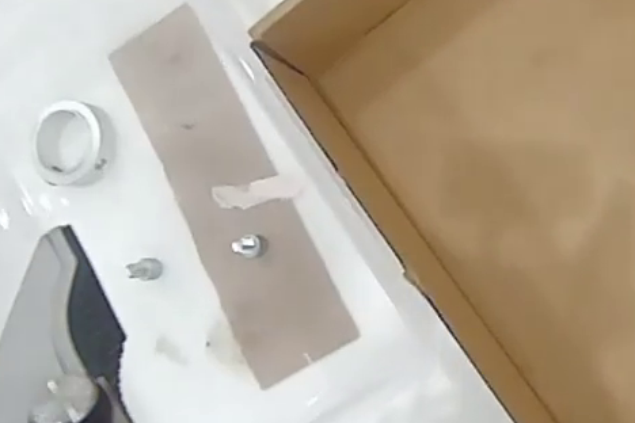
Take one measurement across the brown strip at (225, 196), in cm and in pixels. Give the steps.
Physical size ≈ 21.3 cm
Endpoints: (141, 32), (310, 362)
Size in the image = √((310 − 141)² + (362 − 32)²) = 371 px
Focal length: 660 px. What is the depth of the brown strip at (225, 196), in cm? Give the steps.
Depth = focal length × physical size / size in the image = 660 × 21.3 / 371 = 37.9 cm
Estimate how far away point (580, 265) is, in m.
0.319
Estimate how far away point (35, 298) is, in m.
0.102
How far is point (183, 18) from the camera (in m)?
0.374
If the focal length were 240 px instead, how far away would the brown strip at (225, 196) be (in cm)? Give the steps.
Depth = focal length × physical size / size in the image = 240 × 21.3 / 371 = 13.8 cm
